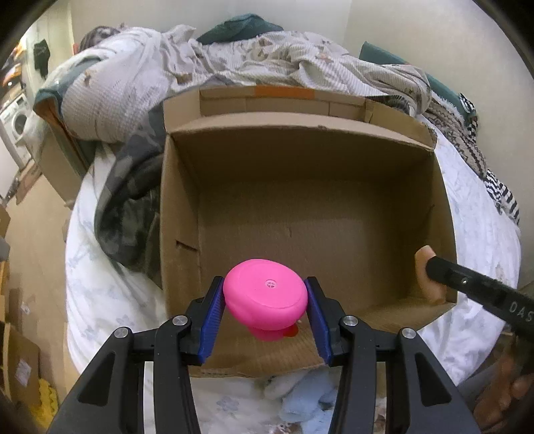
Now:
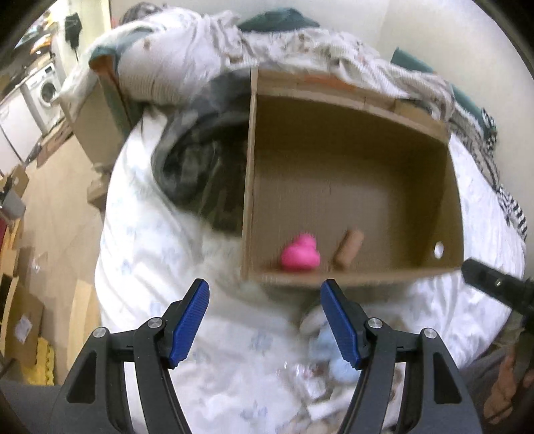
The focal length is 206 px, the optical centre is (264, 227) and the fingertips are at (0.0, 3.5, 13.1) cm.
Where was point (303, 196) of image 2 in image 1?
[259, 242]
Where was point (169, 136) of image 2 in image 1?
[106, 189]
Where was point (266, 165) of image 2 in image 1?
[211, 209]
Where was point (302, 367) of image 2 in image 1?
[274, 426]
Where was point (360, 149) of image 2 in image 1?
[325, 170]
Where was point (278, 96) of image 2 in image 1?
[198, 130]
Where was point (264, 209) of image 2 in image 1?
[213, 264]
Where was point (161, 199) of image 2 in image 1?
[109, 260]
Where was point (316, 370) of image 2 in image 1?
[289, 426]
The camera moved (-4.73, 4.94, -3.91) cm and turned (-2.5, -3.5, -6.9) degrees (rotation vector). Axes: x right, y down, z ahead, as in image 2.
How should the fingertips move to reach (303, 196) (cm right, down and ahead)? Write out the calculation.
Same point in image 1: (259, 242)
Lens distortion: small
Without the rotation = (259, 242) rotated by (2.5, 3.5, 6.9) degrees = (270, 233)
Disparity in y = 233 - 196 = 37 px
Pixels from centre = 233 - 227 = 6 px
Depth = (focal length * move down - pixels from centre * move ahead) / disparity = (206 * 4.94 - 6 * (-3.91)) / 37 = (1017.64 - (-23.46)) / 37 = 1041.1 / 37 = 28.1 cm
Right of the camera = (x - centre x) * depth / focal length = (303 - 264) * 28.1 / 206 = 5.3 cm
Down from the camera = (y - centre y) * depth / focal length = (196 - 227) * 28.1 / 206 = -4.2 cm
From the fingertips = (right, down, depth) - fingertips = (5.3, -4.2, 28.1) - (0.0, 3.5, 13.1) = (5.3, -7.7, 15.0) cm
Is that point where the fingertips would close? no
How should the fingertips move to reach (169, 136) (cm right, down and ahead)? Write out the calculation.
Same point in image 1: (106, 189)
Lens distortion: too large to triangulate
Depth: about 23.9 cm
Right of the camera: about -13.0 cm
Down from the camera: about -12.3 cm
From the fingertips = (right, down, depth) - fingertips = (-13.0, -12.3, 23.9) - (0.0, 3.5, 13.1) = (-13.0, -15.8, 10.8) cm
Is that point where the fingertips would close? no
